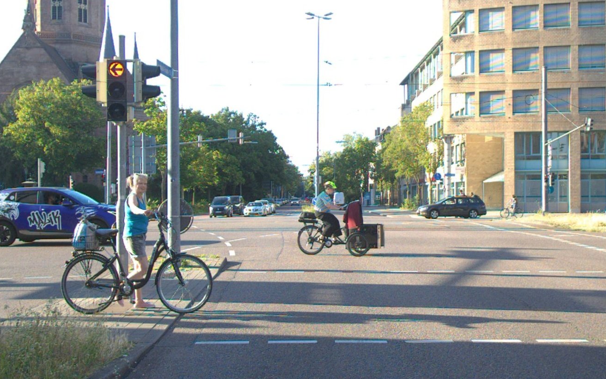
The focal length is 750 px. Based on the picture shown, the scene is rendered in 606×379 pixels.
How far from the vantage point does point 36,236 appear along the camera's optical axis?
2177 centimetres

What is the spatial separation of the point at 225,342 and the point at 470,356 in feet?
8.01

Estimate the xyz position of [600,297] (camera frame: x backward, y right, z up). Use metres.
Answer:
(-10.39, 4.22, -1.46)

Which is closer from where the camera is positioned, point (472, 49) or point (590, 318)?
point (590, 318)

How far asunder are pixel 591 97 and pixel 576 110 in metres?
1.69

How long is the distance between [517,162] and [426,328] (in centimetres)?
5993

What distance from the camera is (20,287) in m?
12.4

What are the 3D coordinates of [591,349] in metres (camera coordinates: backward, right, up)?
(-7.08, 2.79, -1.47)

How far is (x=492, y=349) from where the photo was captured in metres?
7.13

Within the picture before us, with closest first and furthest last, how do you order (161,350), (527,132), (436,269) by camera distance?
(161,350) < (436,269) < (527,132)

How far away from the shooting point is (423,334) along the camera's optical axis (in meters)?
7.91

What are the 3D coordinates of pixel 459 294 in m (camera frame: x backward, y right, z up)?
(-10.74, 2.27, -1.46)

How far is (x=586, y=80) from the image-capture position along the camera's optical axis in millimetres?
63055

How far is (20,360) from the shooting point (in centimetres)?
619

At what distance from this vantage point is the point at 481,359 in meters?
6.79

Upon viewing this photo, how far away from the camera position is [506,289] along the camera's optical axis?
11.2m

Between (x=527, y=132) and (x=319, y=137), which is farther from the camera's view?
(x=527, y=132)

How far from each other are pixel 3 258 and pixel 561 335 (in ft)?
47.0

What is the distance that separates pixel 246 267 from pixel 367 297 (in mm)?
4450

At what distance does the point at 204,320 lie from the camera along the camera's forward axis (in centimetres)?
895

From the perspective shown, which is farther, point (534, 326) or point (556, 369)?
point (534, 326)

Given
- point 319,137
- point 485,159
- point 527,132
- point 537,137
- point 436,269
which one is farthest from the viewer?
point 485,159

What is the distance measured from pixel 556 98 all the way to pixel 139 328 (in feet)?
201
